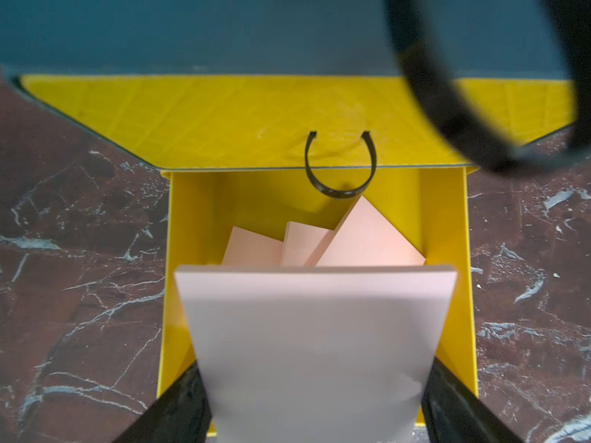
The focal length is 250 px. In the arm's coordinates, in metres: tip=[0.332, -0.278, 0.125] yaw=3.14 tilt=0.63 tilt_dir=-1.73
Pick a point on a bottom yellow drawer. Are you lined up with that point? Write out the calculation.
Bottom yellow drawer: at (419, 197)
Where the gripper would land if lowered straight down: (314, 361)
Gap right in the picture ~ 0.104 m
Gap up in the picture ~ 0.085 m
Picture right, in the arm's axes = (cos(yaw), sin(yaw)) = (cos(3.14), sin(3.14)) = (-1.000, 0.002)
Picture up, in the arm's axes = (-sin(yaw), cos(yaw)) = (-0.002, -1.000)
Move = gap right * picture right + gap up * picture up = 0.104 * (-1.000, 0.002) + 0.085 * (-0.002, -1.000) = (-0.104, -0.085) m
Target = tip + move = (0.332, -0.278) + (-0.104, -0.085) = (0.228, -0.363) m
Distance to move = sqrt((-0.104)**2 + (-0.085)**2) = 0.134 m
Lined up (within 0.02 m)? 0.134 >= 0.02, so no
